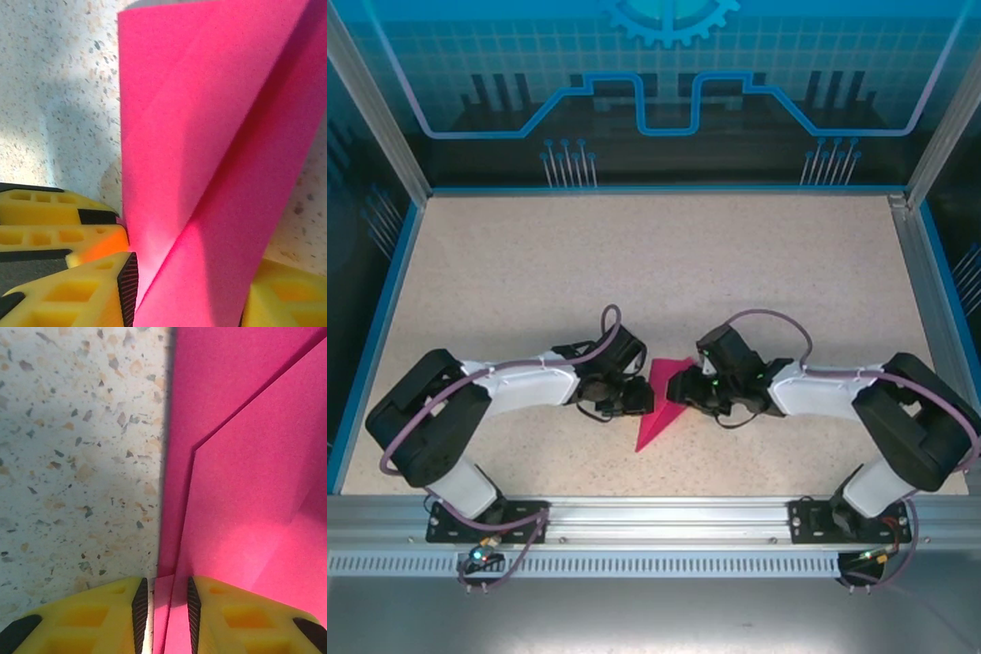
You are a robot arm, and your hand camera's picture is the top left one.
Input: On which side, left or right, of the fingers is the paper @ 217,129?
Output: Right
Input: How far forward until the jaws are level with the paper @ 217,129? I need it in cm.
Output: 1.7 cm
